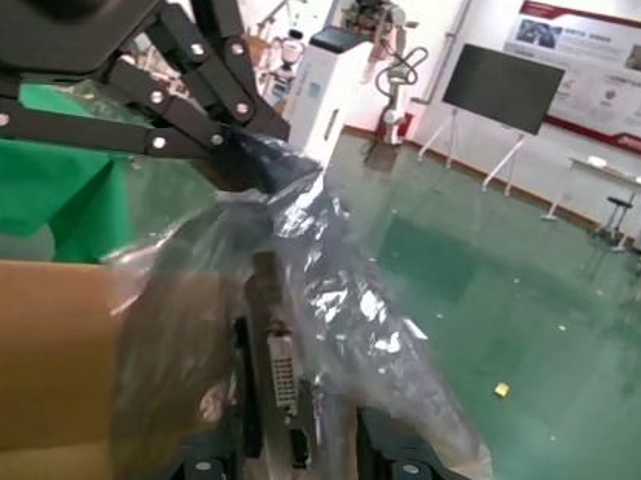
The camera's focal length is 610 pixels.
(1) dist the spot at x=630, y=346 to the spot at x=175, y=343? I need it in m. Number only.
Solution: 4.130
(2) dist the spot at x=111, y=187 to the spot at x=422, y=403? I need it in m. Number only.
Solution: 1.029
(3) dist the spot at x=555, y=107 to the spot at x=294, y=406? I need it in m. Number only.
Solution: 7.291
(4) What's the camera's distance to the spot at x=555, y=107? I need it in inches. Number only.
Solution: 267.9
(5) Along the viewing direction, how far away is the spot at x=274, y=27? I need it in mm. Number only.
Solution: 6199
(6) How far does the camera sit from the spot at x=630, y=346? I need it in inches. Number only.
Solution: 149.9
